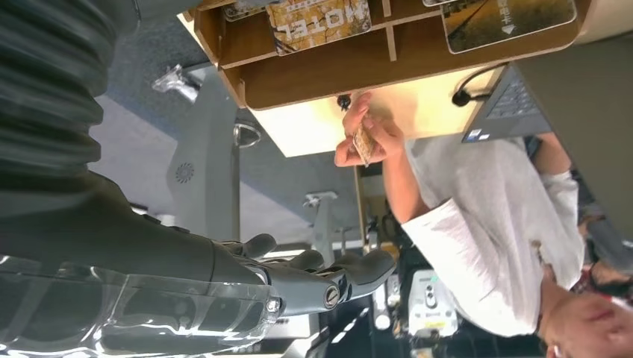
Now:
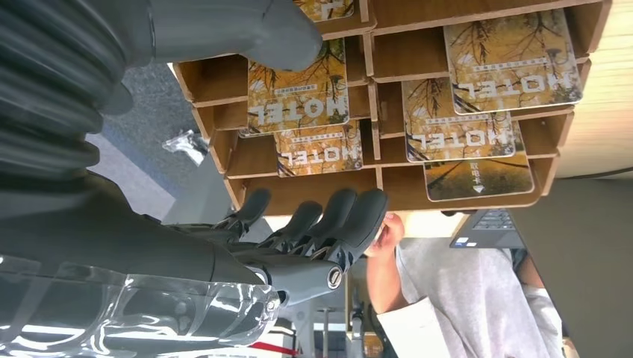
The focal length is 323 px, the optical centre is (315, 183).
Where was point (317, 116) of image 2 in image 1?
out of view
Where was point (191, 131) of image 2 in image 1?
[179, 66]
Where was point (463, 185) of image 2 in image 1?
[490, 28]
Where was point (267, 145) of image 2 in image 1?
[259, 24]
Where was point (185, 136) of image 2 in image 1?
[174, 73]
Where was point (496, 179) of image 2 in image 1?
[529, 14]
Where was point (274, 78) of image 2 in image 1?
out of view
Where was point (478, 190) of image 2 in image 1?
[508, 31]
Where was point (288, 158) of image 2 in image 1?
[285, 32]
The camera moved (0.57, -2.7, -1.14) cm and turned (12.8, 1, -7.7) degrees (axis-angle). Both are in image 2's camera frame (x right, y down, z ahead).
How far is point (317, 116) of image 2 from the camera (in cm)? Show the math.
Match in image 1: out of view, so can't triangulate
Depth ~ 15.5 cm
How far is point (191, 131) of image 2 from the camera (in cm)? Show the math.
Match in image 1: (179, 66)
Lens distortion: small
Without the rotation = (179, 66) rotated by (-12.8, -1, 7.7) degrees = (192, 126)
Parallax in y = 126 - 131 = -5 px, too small to triangulate
Depth ~ 147.4 cm
